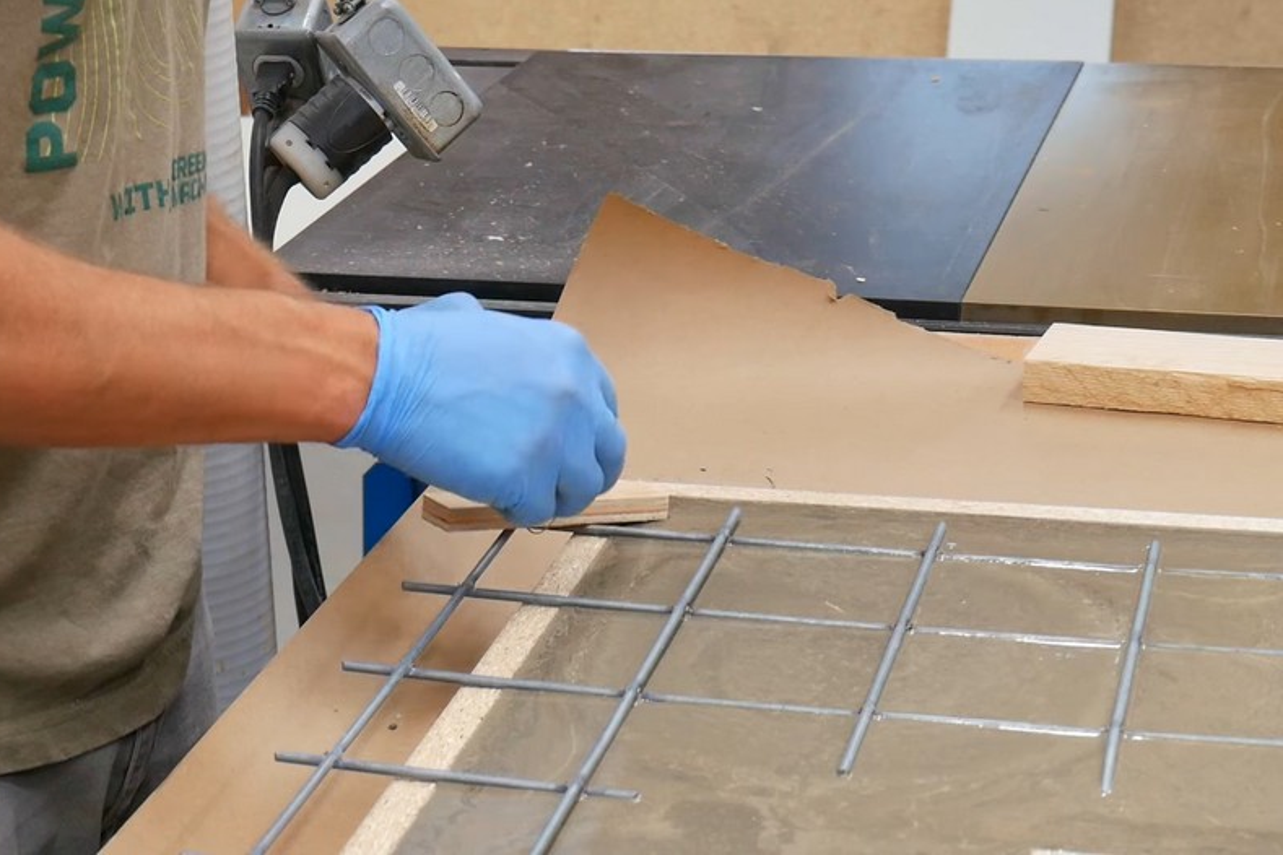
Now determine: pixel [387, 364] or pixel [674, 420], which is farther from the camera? Pixel [674, 420] sits farther back.
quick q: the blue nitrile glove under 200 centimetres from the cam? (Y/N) Y
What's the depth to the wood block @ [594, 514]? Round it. About 118 centimetres.
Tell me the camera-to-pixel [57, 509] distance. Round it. Approximately 115 centimetres.
